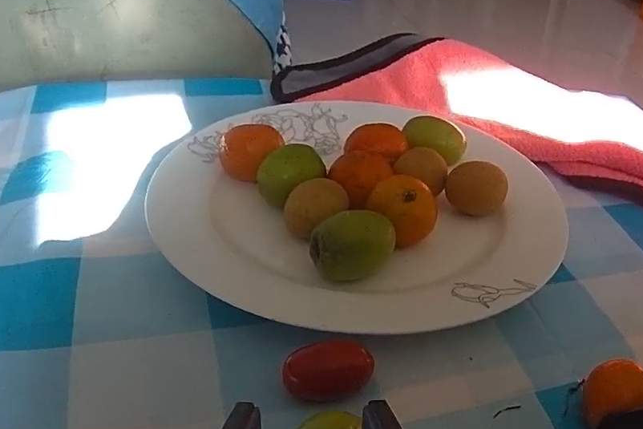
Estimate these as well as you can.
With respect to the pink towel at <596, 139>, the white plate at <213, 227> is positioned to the left in the frame.
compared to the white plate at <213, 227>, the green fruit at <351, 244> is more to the right in this shot.
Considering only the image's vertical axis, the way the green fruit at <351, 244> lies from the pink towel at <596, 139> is down.
